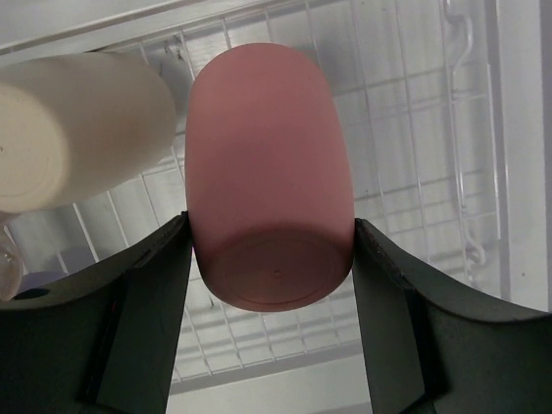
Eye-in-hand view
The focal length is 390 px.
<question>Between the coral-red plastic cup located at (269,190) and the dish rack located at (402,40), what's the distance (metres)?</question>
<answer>roughly 0.21 m</answer>
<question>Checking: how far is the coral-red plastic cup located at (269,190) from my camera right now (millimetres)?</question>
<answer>That's 119 mm.</answer>
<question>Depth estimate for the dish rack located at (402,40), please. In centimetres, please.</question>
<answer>Maybe 28 cm.</answer>
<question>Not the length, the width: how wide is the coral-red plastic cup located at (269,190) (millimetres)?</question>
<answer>It's about 56 mm across.</answer>
